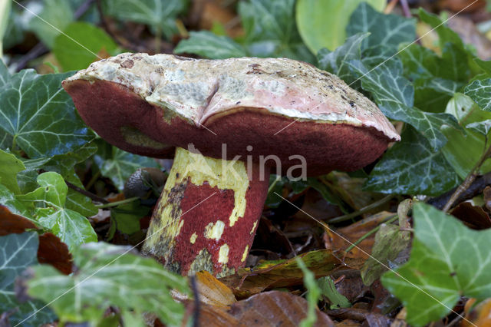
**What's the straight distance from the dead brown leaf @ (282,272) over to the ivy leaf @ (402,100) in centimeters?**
around 10.5cm

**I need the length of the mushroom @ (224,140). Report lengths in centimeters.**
around 12.0cm

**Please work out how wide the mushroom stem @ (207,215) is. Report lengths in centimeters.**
around 4.1cm

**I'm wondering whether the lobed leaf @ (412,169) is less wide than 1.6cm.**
no

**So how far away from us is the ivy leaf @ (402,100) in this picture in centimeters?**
around 32.9cm

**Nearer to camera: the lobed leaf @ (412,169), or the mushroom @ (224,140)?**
the mushroom

